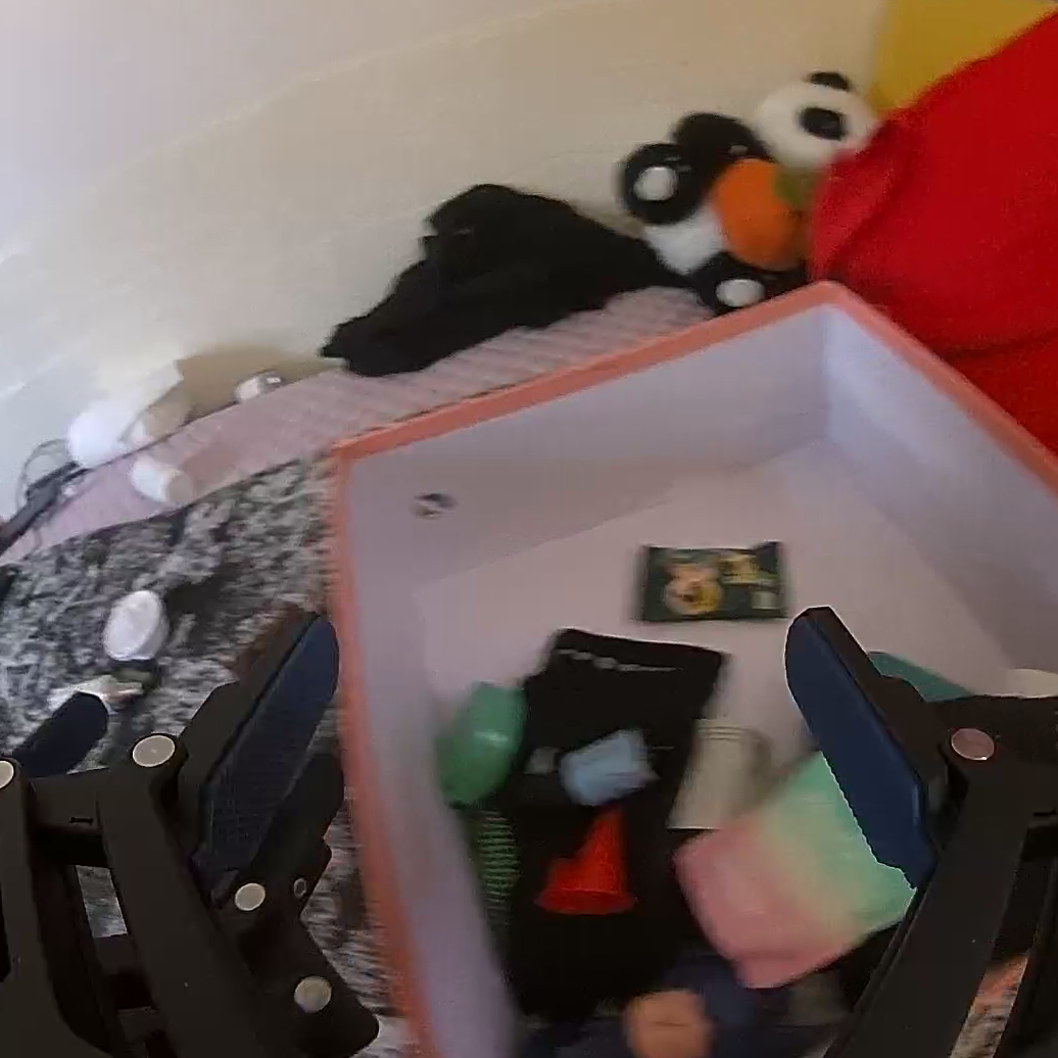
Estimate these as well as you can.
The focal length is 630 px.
So how long's the packet?
around 0.091m

Please identify which of the black pouch and the packet is nearest the camera.
the black pouch

How far off is the red cone from whoever took this picture?
around 0.220m

